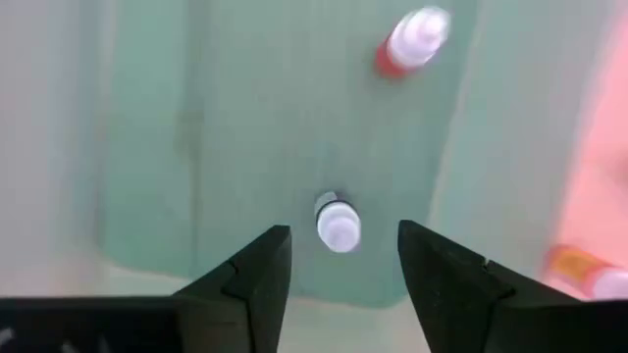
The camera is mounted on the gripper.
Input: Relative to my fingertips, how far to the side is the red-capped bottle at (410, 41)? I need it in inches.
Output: right: 1.0
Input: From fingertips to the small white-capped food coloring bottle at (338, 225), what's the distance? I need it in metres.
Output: 0.020
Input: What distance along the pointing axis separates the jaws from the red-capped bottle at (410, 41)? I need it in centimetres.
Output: 3.3
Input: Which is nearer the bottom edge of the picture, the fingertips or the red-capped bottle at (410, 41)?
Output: the fingertips
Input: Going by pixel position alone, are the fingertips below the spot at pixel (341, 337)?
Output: no
